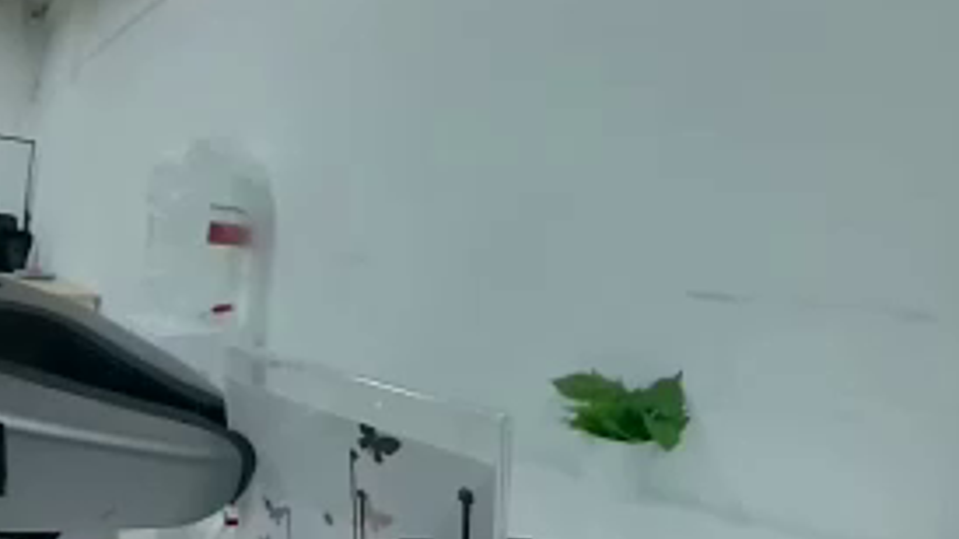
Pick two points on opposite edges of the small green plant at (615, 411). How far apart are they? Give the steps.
Actual size ≈ 16.0 cm
Endpoints: (572, 411), (687, 411)
Size in pixels = 687 - 572 = 115 px
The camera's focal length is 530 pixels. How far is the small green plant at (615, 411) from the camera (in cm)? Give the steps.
Depth = focal length · actual size / size in pixels = 530 · 16.0 / 115 = 73.7 cm
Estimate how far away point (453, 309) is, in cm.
95.7
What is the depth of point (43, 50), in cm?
353.9
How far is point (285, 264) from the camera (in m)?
1.264
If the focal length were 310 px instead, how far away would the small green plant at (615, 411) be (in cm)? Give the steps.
Depth = focal length · actual size / size in pixels = 310 · 16.0 / 115 = 43.1 cm
